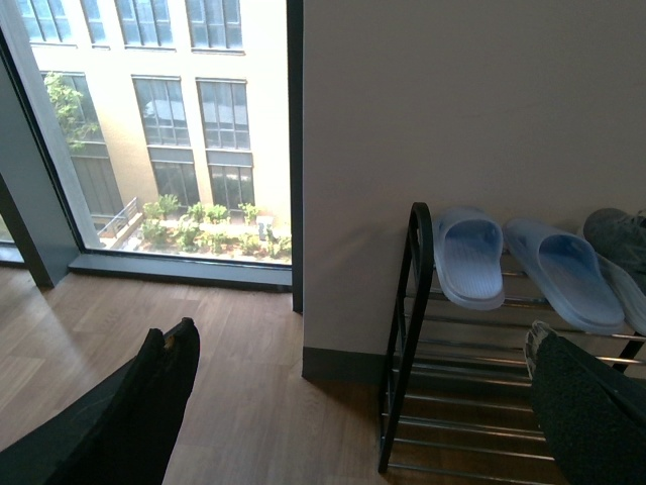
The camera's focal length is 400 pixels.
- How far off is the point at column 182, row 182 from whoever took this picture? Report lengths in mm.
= 1201
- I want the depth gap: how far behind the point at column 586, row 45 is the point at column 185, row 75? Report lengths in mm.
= 498
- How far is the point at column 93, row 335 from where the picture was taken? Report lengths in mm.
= 1106
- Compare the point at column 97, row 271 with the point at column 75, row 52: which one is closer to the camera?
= point at column 75, row 52
